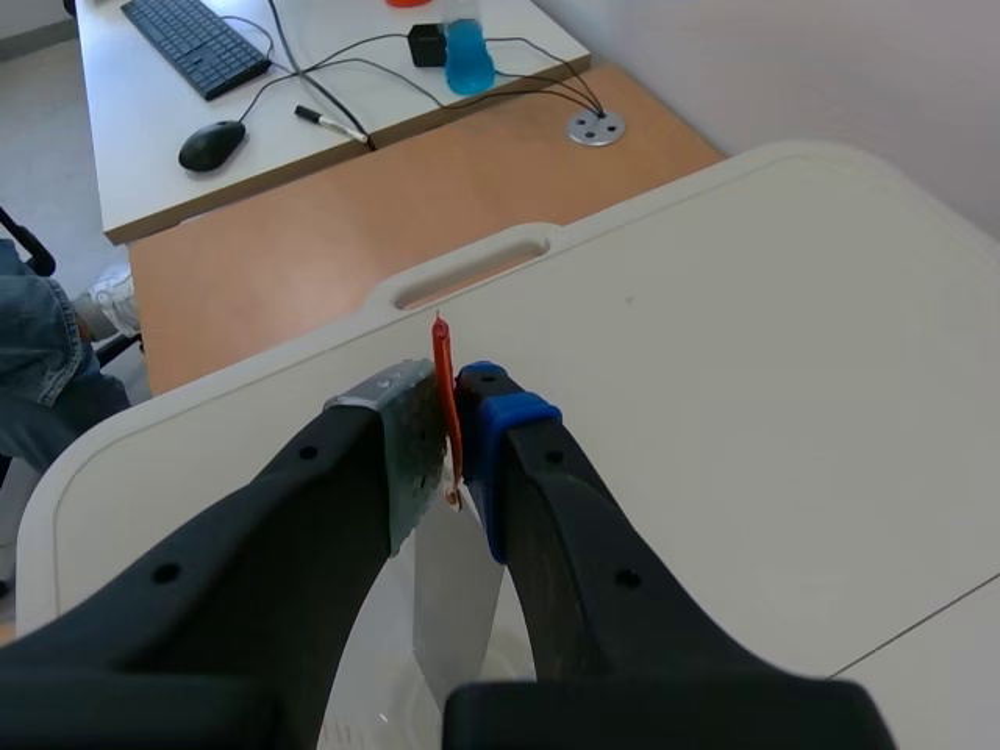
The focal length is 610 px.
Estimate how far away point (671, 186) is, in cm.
39.4
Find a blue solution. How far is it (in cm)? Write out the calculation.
Location: (471, 71)
Opposite edges: (447, 57), (489, 57)
Span in pixels = 489 − 447 = 42 px
Physical span ≈ 5.7 cm
Distance = focal length × physical span / span in pixels = 610 × 5.7 / 42 = 82.8 cm
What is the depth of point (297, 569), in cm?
7.9
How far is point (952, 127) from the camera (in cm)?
48.1
